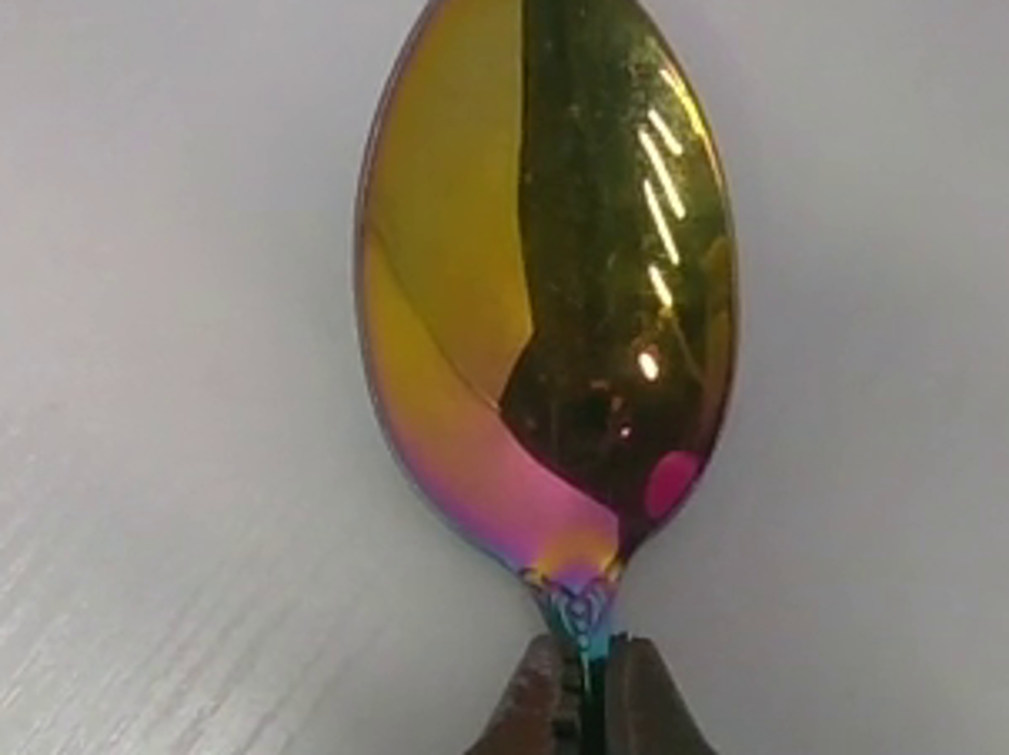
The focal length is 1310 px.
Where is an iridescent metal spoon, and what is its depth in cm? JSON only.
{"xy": [549, 262], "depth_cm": 13.3}
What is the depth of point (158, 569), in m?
0.15
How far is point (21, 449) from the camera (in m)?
0.15
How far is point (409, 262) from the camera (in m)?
0.14
